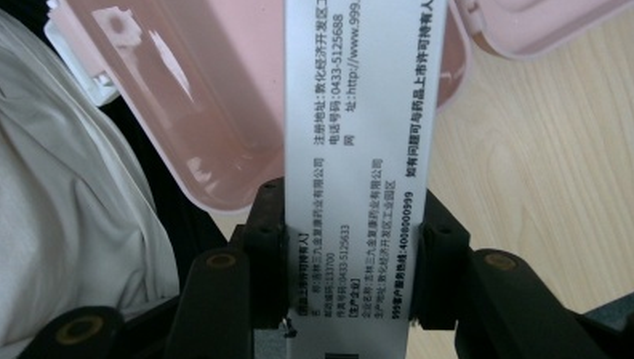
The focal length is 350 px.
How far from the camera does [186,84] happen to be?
28.2 centimetres

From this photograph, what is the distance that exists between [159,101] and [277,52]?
0.400 ft

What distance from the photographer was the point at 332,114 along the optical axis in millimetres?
70

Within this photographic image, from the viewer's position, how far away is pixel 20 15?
0.32 meters

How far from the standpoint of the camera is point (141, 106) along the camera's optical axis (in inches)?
6.74

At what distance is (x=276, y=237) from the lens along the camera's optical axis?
0.239 ft

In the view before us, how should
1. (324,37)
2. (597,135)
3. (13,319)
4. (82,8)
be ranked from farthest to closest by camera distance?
(597,135), (13,319), (82,8), (324,37)

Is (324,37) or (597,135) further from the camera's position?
(597,135)

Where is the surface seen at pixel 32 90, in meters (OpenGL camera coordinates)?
(-0.243, 0.076, -0.291)

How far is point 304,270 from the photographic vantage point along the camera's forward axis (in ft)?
0.27

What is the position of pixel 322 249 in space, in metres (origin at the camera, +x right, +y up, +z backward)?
(0.001, -0.016, -0.079)

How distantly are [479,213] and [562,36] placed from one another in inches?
7.26

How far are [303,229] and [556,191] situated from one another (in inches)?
13.07

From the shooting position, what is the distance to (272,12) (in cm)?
27.1

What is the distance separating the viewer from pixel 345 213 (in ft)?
0.25

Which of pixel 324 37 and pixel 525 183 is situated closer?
pixel 324 37

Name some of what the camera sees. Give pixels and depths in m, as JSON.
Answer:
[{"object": "pink box", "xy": [204, 95], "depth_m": 0.284}]

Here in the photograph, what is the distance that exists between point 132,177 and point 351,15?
34.1 cm
